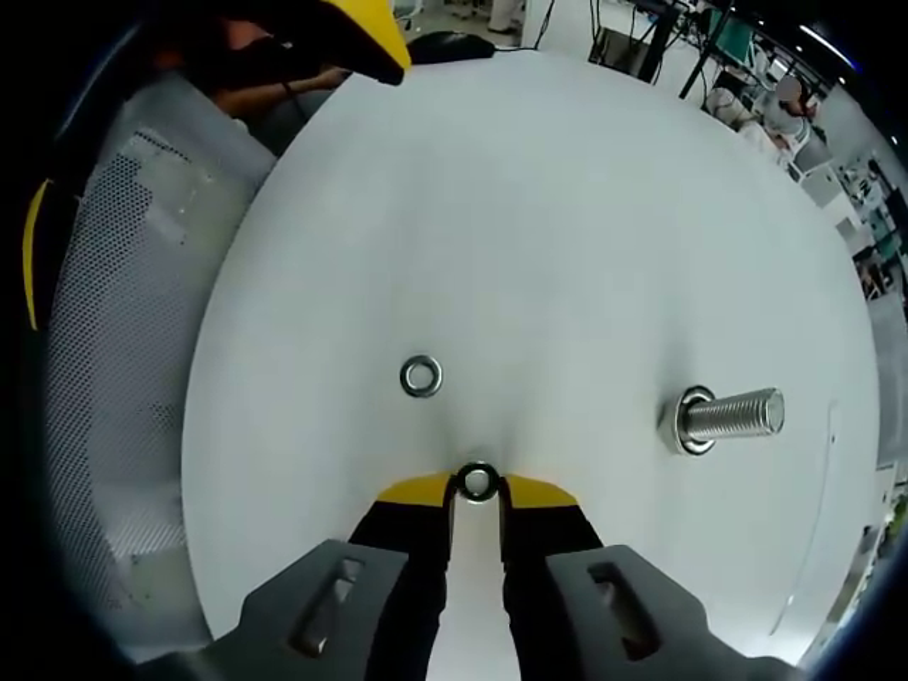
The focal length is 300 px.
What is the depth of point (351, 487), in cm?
11.8
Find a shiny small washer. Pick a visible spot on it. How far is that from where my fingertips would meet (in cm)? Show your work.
Where the fingertips would meet: pixel (473, 484), depth: about 12.5 cm
Shiny small washer: pixel (420, 361), depth: about 13.3 cm
Ahead = object depth - fingertip depth = 13.3 - 12.5 = 0.8 cm
Right of the fingertips: about -2.4 cm
Down from the fingertips: about -5.5 cm
Distance = sqrt(ahead^2 + right^2 + down^2) = sqrt(0.8^2 + (-2.4)^2 + (-5.5)^2) = 6.1 cm
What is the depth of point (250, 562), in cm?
10.2
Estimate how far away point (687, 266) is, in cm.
15.2
